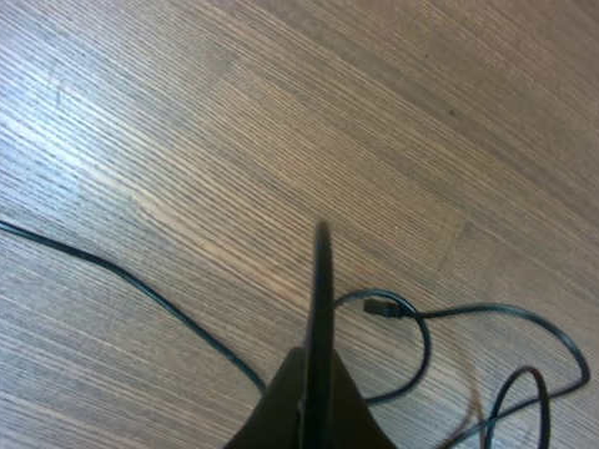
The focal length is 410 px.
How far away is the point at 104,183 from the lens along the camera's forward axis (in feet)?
0.648

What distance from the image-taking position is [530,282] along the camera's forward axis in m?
0.250

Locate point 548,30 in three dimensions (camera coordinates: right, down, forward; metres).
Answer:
(0.173, -0.135, 0.272)

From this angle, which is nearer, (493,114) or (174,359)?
(174,359)

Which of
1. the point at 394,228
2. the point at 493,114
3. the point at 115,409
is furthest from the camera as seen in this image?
the point at 493,114

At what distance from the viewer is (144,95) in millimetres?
206

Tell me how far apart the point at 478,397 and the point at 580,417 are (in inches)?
3.11

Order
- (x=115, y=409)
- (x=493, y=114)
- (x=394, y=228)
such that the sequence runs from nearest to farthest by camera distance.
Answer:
(x=115, y=409) < (x=394, y=228) < (x=493, y=114)

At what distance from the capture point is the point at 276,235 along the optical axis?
0.215 m

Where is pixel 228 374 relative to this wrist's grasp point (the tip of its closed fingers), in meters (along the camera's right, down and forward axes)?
(-0.038, 0.041, 0.107)

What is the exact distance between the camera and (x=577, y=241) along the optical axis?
0.261 m

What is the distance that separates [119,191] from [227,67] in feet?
0.280

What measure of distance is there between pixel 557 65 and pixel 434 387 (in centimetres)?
23.1

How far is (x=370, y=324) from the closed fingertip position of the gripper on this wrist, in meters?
0.134

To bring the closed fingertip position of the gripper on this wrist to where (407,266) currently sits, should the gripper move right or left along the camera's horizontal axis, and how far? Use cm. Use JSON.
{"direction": "right", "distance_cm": 5.9}

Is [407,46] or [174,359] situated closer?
[174,359]

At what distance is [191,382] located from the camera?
0.198 m

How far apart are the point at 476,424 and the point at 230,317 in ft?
0.518

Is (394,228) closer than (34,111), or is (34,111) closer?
(34,111)

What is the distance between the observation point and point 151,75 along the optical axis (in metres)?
0.207

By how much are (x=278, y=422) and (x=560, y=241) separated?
10.42 inches

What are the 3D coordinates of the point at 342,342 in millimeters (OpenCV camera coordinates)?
(23, 64, 217)

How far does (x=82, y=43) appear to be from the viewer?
201 millimetres

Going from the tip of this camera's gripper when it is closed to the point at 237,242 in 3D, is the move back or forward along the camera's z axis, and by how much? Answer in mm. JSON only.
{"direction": "forward", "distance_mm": 114}

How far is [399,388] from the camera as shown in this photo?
223 mm

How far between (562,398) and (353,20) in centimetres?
26.8

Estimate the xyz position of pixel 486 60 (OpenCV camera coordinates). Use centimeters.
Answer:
(12.1, -10.7, 25.7)
